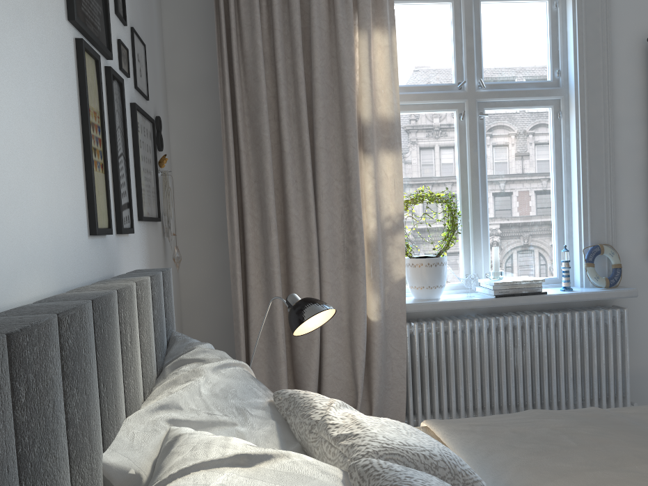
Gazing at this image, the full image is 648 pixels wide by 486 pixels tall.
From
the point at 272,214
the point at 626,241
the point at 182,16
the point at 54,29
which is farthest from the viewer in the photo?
the point at 626,241

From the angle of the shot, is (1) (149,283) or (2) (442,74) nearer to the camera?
(1) (149,283)

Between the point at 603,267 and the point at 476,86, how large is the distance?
115cm

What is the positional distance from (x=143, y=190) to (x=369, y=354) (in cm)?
128

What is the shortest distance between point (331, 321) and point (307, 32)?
4.40 feet

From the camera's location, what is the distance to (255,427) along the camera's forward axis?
142 centimetres

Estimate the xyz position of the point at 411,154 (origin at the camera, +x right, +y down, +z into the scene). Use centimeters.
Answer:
(46, -47, 325)

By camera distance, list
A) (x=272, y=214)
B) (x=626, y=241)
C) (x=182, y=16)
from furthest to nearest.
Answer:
(x=626, y=241), (x=182, y=16), (x=272, y=214)

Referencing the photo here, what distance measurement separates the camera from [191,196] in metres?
3.04

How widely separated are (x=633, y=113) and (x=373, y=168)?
147 cm

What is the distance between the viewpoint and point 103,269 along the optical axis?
171cm

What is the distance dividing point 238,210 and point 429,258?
0.96m

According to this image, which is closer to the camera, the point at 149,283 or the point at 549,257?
the point at 149,283

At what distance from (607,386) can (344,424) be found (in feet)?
7.61

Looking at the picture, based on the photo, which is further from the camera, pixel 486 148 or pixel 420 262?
pixel 486 148

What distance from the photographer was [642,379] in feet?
10.7

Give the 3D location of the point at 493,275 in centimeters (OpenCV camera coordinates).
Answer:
(85, 16, 310)

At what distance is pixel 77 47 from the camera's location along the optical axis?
5.22 ft

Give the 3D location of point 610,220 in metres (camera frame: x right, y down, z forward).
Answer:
(1.49, -0.12, 3.20)

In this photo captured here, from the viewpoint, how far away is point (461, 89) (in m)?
3.24

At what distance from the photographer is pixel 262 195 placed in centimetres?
280

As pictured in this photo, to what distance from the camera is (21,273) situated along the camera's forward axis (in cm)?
116

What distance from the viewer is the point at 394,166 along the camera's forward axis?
2.90m
